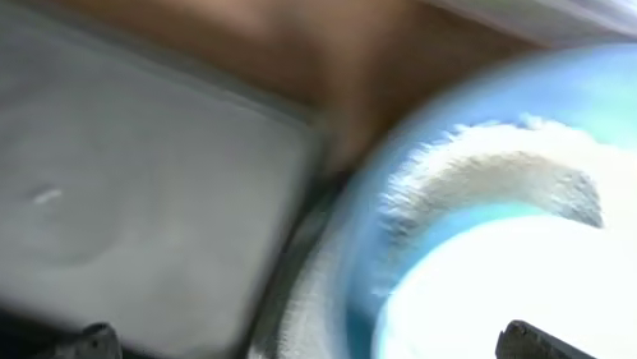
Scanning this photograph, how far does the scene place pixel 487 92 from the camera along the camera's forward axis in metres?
0.18

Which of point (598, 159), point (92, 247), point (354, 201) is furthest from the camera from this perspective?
point (92, 247)

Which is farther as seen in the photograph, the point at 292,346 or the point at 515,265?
the point at 292,346

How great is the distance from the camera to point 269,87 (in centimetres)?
21.3

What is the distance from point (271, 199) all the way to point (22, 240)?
143 mm

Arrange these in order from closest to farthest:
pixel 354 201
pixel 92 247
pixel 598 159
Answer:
pixel 354 201
pixel 598 159
pixel 92 247

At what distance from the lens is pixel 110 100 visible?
0.694ft

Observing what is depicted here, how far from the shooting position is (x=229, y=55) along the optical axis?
20.9 cm

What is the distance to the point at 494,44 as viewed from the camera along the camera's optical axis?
0.694ft

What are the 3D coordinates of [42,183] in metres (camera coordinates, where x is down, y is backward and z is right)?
(0.002, -0.220, -0.149)

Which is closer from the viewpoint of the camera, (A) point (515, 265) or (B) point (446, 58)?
(A) point (515, 265)

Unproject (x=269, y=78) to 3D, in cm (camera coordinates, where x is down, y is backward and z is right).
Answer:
(-5.1, -21.2, -2.5)

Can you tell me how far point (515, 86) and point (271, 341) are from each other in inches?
7.21

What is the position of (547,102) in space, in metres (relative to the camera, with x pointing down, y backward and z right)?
(-0.034, -0.187, 0.102)

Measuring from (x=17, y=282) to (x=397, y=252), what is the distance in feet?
0.71

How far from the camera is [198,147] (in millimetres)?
217

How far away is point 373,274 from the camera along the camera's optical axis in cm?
18.7

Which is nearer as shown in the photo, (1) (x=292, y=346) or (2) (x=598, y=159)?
(2) (x=598, y=159)

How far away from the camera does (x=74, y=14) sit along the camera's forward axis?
203 mm

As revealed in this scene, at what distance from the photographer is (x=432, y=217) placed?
192 millimetres

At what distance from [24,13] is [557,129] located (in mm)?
263

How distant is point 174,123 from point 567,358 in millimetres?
195

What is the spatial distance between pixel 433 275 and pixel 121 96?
0.18m
